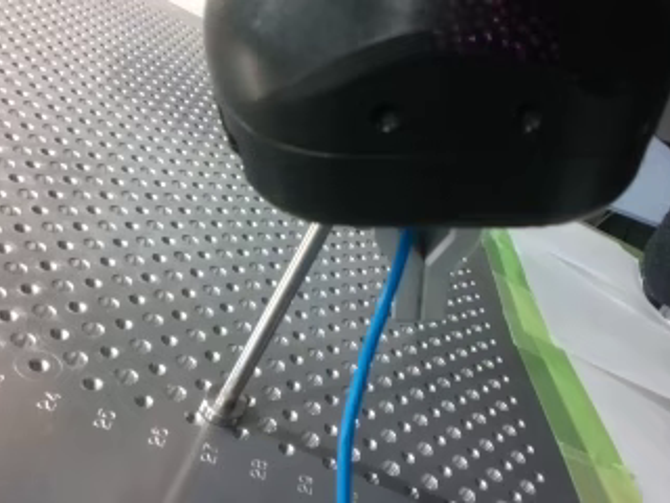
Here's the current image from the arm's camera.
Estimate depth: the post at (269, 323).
Estimated at 9.5 in.
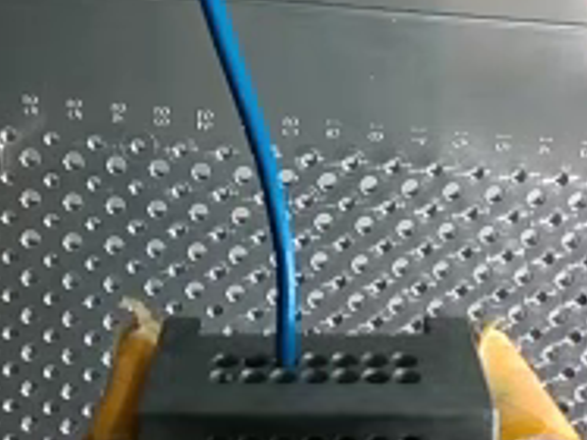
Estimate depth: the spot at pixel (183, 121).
Estimated at 17.3 in.
